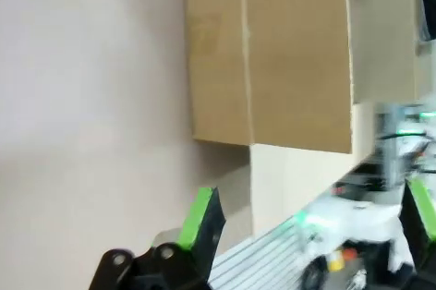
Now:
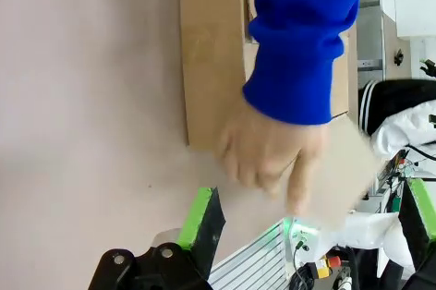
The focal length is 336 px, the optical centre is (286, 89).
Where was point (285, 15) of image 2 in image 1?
moved
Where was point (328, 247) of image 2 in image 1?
[342, 240]
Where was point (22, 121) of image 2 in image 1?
[28, 114]
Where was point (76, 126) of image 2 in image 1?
[81, 119]
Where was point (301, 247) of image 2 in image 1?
[315, 238]
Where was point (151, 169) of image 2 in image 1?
[156, 161]
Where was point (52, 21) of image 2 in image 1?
[56, 18]
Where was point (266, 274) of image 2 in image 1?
[278, 266]
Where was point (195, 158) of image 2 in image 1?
[202, 150]
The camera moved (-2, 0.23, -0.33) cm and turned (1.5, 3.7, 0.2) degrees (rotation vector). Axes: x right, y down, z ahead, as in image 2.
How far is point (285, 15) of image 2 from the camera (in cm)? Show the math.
In image 1: it moved, so can't triangulate
Depth by eye ≈ 28.0 cm
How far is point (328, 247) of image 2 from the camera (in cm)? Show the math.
In image 1: (342, 240)
Lens distortion: too large to triangulate
Depth by eye ≈ 92.4 cm
